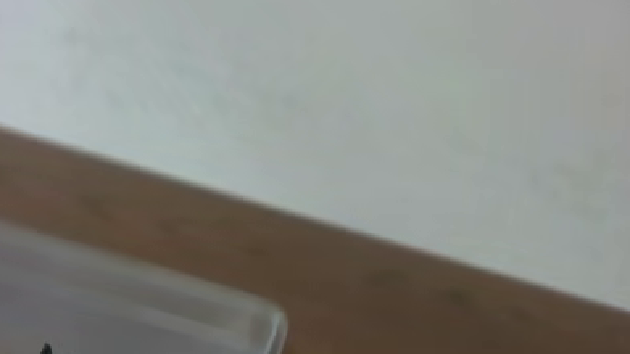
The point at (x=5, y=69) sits 677 mm from the camera.
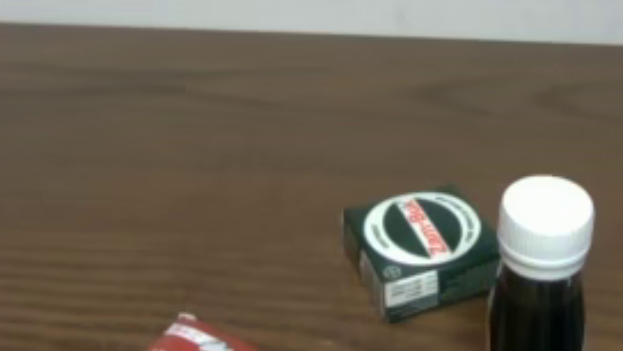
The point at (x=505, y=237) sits 228 mm from the camera.
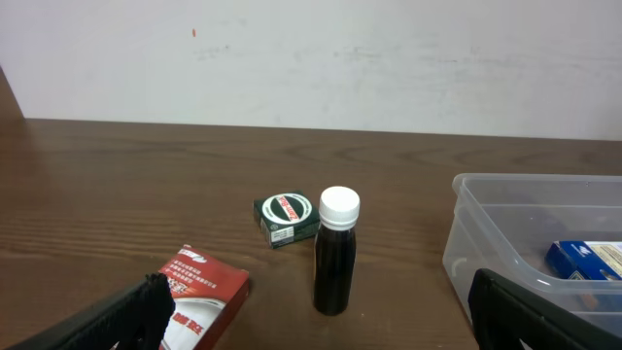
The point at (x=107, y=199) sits 402 mm from the camera.
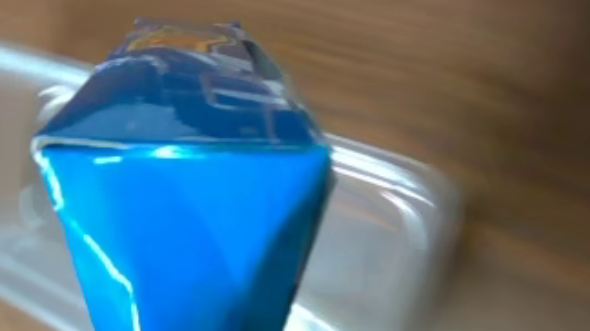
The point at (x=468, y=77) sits 329 mm from the camera.
